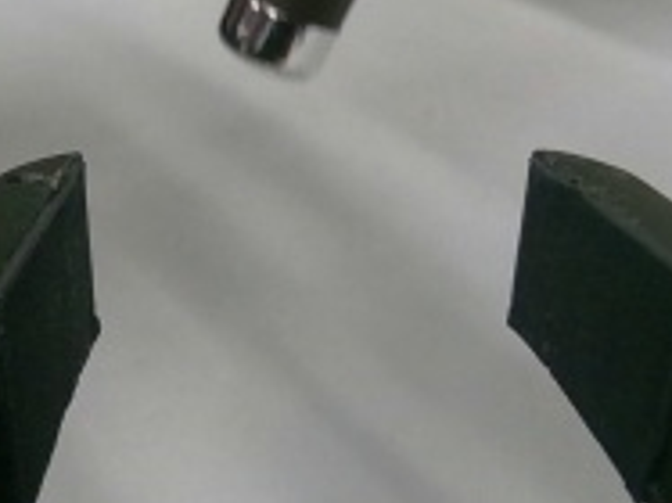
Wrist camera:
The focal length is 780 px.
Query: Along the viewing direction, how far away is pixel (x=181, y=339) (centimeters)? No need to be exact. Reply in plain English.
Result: The estimated depth of pixel (x=181, y=339) from the camera is 20 centimetres.
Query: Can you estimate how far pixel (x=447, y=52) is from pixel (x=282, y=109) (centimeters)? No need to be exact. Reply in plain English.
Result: Straight-line distance, pixel (x=282, y=109) to pixel (x=447, y=52): 5 centimetres.
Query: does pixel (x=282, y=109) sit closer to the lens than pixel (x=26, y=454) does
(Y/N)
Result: N
